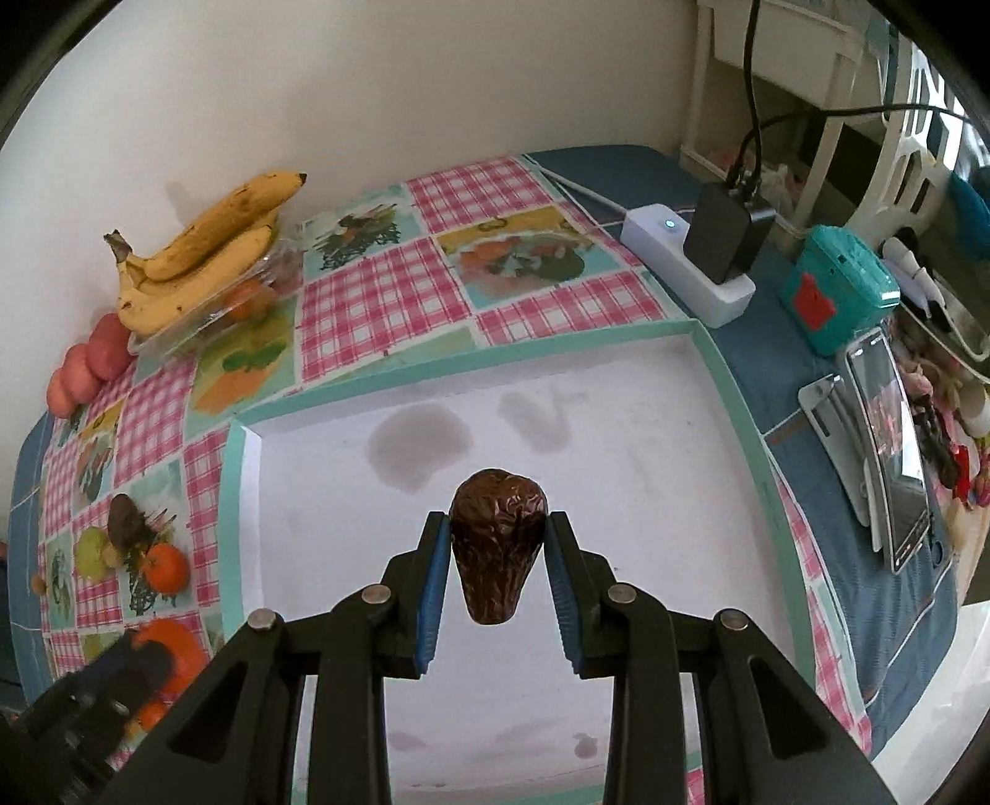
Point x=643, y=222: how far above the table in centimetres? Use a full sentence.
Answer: Measured up from the table, point x=643, y=222 is at 2.1 cm.
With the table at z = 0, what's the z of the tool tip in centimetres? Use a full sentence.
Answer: To bring its tips level with the table, the hand must descend 5.0 cm.
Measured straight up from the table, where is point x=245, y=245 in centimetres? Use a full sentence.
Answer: Point x=245, y=245 is 6.3 cm above the table.
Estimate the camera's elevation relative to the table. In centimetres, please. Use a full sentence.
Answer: The lens's height over the table is 18.0 cm.
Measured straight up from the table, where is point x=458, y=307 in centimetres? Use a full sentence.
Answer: Relative to the table, the height of point x=458, y=307 is 0.0 cm.
